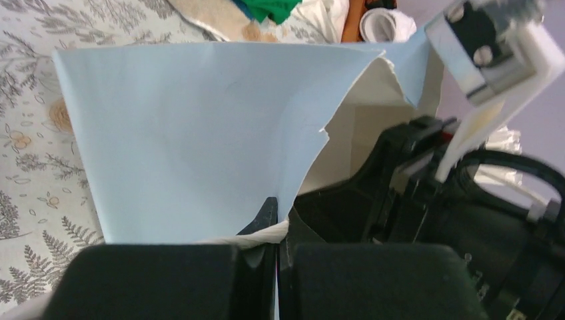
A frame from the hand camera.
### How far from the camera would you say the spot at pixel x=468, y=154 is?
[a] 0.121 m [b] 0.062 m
a

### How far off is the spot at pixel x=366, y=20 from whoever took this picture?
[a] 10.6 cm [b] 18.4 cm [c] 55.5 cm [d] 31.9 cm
c

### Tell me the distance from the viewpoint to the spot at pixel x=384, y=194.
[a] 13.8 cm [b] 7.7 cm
a

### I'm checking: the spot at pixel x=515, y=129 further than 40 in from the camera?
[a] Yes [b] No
b

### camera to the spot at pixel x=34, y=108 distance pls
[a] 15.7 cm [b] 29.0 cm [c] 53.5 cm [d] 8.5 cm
b

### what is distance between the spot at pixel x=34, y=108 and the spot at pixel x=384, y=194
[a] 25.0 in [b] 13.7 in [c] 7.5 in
b

